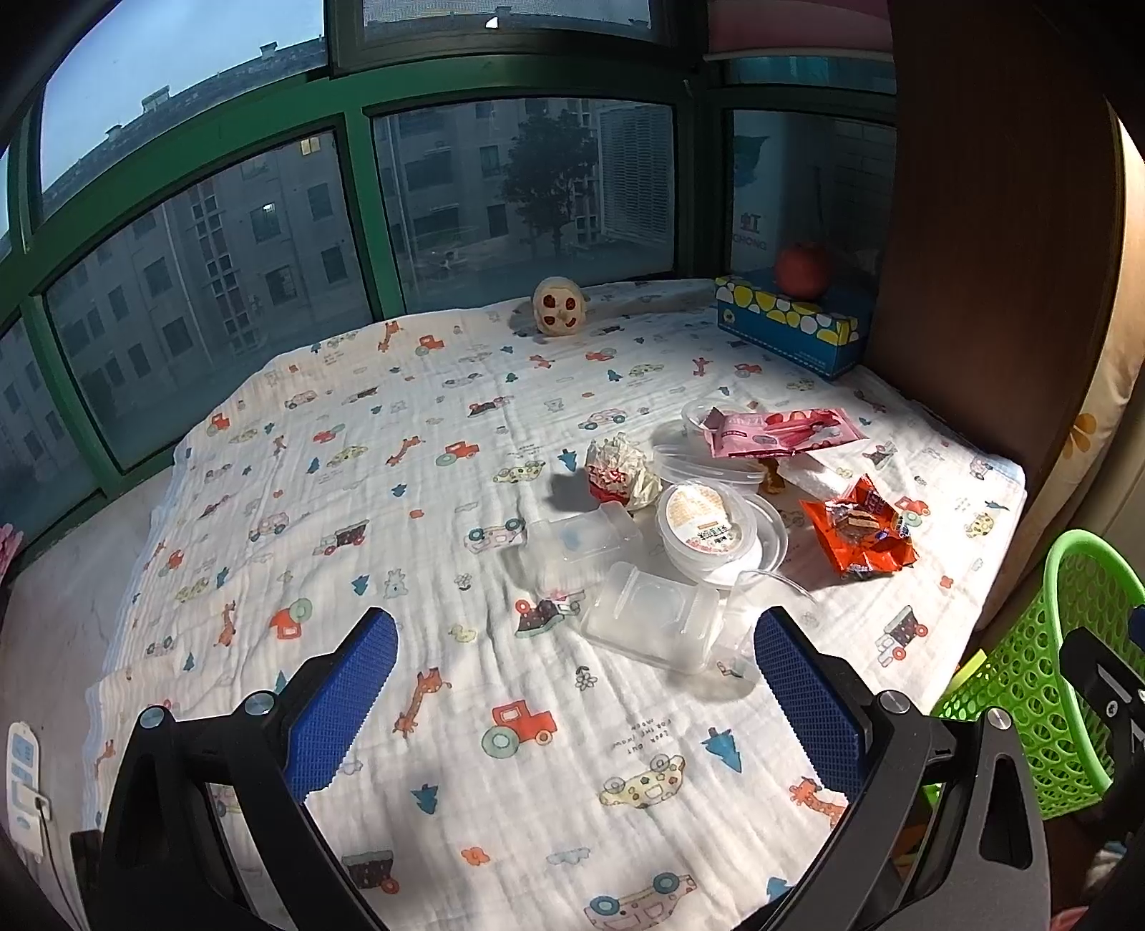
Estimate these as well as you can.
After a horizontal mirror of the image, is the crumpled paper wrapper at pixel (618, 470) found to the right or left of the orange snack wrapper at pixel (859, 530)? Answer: Right
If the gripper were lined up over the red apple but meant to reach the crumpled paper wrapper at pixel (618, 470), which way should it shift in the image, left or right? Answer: Left
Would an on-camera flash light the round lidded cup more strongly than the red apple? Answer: Yes
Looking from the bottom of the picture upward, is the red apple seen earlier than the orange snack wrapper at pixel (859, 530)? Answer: No
